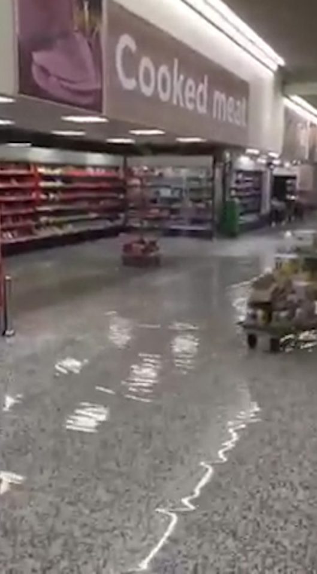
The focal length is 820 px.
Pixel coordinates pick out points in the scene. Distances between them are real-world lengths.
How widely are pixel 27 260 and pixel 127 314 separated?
6061 mm

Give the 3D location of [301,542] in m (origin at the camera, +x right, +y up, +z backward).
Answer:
(0.52, -0.94, -3.00)

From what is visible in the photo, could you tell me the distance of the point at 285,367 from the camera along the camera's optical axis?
5.80 meters

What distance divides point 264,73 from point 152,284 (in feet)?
21.7

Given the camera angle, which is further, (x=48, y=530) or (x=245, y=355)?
(x=245, y=355)

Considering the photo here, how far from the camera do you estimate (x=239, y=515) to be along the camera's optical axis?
10.6 ft

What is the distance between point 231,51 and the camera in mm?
12555

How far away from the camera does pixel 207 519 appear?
3180 millimetres

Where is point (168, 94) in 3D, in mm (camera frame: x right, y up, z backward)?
(110, 2220, -9367)

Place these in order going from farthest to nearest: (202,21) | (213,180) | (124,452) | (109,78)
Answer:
(213,180) > (202,21) > (109,78) > (124,452)

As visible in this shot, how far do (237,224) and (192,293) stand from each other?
10.3 meters

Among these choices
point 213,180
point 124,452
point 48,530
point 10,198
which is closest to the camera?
point 48,530

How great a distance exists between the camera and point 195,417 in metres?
4.58

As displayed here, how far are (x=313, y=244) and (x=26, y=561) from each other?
658cm

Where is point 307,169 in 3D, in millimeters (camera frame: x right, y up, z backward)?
(5611, 4446, -30781)

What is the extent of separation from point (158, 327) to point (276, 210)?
1848 centimetres

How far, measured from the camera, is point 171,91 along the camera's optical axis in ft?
31.0

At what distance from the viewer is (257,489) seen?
137 inches

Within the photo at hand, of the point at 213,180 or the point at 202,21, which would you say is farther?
the point at 213,180

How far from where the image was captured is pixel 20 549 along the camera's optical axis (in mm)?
2926

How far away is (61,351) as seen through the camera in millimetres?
6340

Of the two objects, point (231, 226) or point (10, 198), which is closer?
point (10, 198)

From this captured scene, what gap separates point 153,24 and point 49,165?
8271 mm
